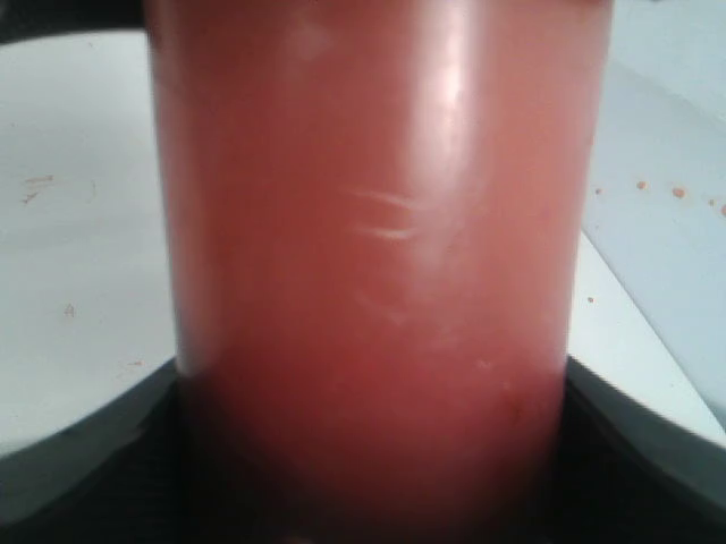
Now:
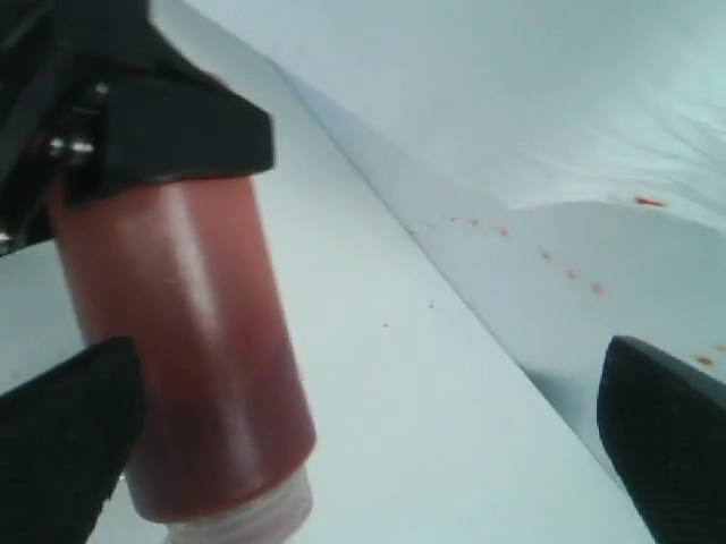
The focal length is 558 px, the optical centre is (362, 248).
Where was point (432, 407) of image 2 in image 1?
hidden
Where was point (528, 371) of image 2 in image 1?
[712, 405]
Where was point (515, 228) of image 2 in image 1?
out of view
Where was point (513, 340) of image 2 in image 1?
[697, 363]
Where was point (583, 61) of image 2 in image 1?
out of view
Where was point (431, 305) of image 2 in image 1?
[586, 301]
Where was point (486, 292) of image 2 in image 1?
[668, 295]
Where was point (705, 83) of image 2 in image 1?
out of view
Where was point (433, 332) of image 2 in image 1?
[589, 337]
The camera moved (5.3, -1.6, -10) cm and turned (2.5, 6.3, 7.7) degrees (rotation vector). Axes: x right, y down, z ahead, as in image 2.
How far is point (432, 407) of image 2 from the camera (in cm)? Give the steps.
In image 1: hidden, so can't triangulate
Estimated depth ≈ 43.4 cm
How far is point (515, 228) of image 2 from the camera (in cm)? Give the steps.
In image 1: out of view, so can't triangulate
Estimated depth ≈ 43.3 cm
